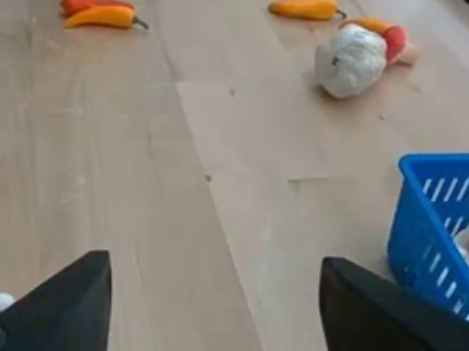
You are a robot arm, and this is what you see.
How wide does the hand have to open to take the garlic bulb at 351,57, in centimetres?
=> Roughly 4.6 cm.
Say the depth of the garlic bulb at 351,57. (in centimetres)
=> It's 34.6 cm away.
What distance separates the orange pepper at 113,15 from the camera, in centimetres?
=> Its depth is about 40.0 cm.
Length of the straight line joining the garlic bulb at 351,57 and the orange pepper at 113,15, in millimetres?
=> ~174 mm
